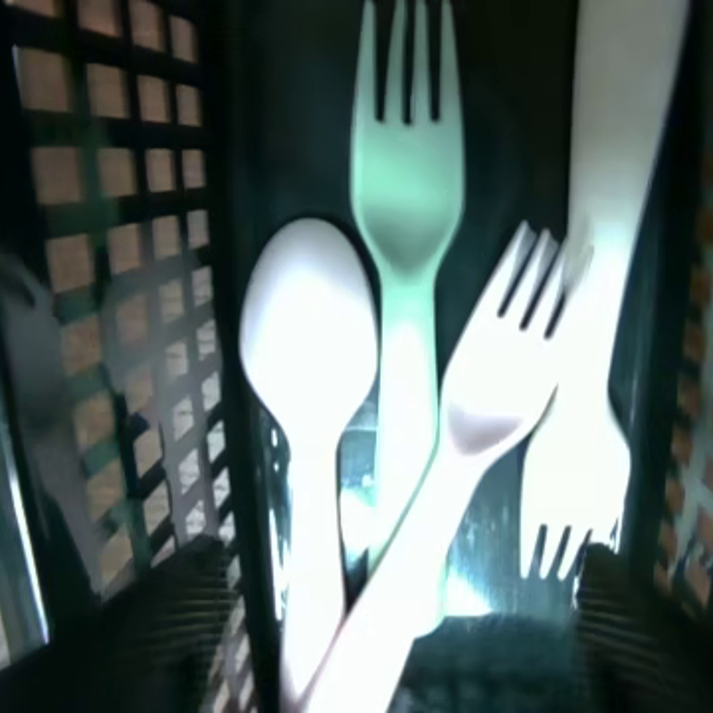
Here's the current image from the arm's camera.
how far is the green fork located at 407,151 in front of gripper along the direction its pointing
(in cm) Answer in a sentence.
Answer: The along-axis distance from the fingertips to the green fork located at 407,151 works out to 7.7 cm.
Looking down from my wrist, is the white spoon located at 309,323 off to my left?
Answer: yes
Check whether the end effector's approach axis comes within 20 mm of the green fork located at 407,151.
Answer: no
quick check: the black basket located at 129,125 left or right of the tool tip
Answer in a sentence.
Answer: To center on the black basket located at 129,125, the arm must translate left.
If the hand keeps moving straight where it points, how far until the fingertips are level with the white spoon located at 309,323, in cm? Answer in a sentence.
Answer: Depth-wise, along the approach, the white spoon located at 309,323 lies in front of the fingers by 6.7 cm.
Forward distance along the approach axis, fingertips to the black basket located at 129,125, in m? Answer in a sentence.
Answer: The remaining forward travel before the fingers are even with the black basket located at 129,125 is 0.041 m.
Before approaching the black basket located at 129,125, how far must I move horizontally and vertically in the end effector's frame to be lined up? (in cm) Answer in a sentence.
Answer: To line the gripper up with the black basket located at 129,125 in its own frame, it should move 4.5 cm to the left and 6.1 cm up.
